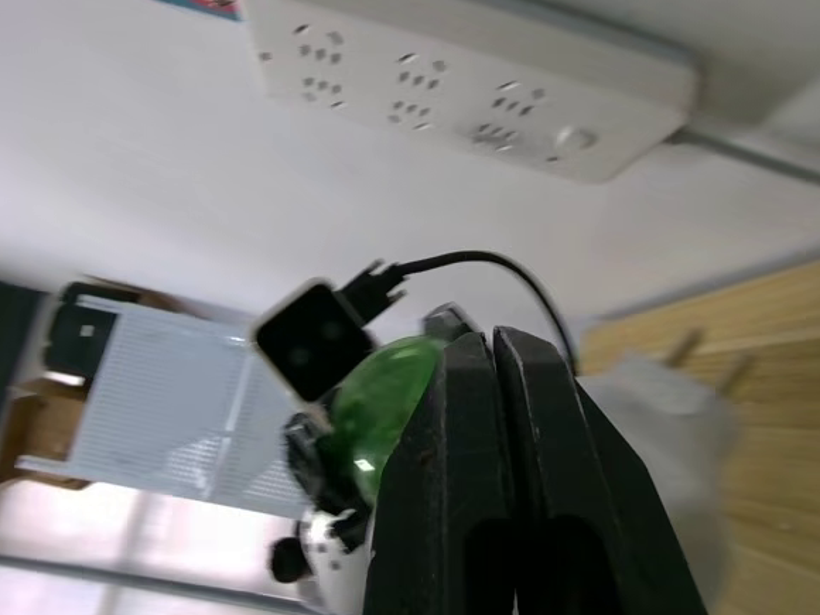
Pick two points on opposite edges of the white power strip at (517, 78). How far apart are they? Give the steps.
Real size ≈ 18.0 cm
Edge pixels: (240, 0), (682, 125)
Apparent size = sqrt((682 - 240)^2 + (125 - 0)^2) = 459 px
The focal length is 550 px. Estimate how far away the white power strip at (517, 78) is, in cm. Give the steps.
Distance from the camera = focal length * real size / apparent size = 550 * 18.0 / 459 = 21.6 cm
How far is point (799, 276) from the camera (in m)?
0.376
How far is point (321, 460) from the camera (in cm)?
19.3
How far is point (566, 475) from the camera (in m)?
0.063
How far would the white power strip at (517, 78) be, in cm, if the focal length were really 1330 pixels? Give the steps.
Distance from the camera = focal length * real size / apparent size = 1330 * 18.0 / 459 = 52.2 cm
